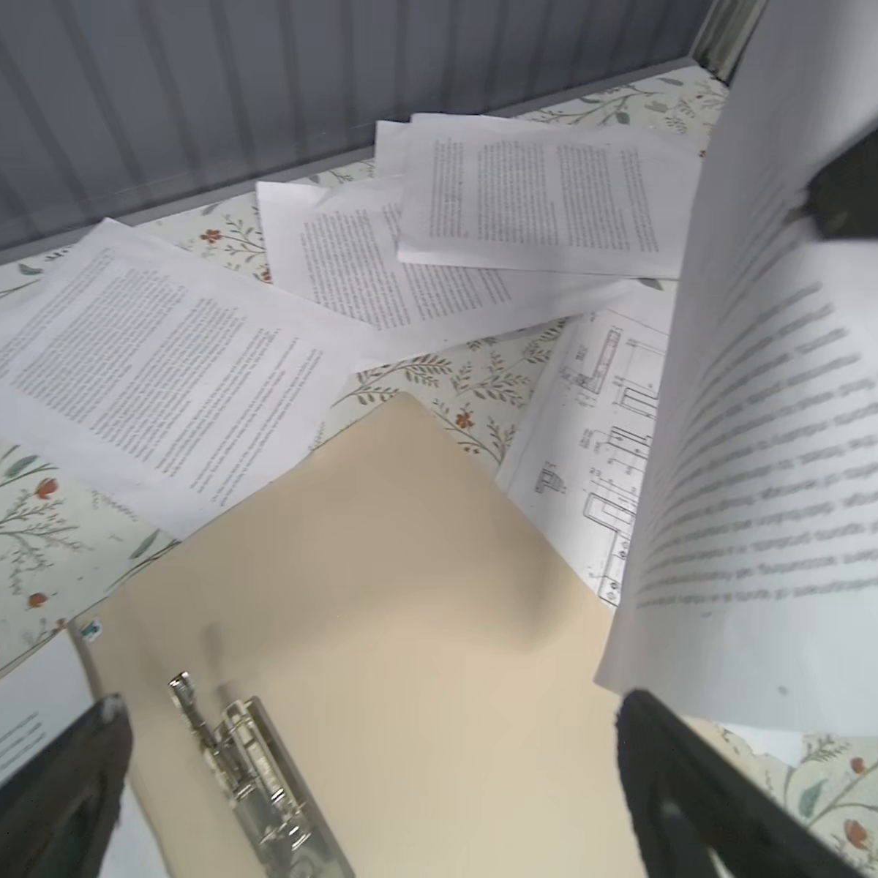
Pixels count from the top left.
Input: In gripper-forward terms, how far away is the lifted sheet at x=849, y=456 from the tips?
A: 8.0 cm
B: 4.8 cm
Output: B: 4.8 cm
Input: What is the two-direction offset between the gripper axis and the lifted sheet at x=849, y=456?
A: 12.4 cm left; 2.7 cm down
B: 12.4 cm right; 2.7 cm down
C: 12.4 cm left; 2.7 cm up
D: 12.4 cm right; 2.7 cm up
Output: D: 12.4 cm right; 2.7 cm up
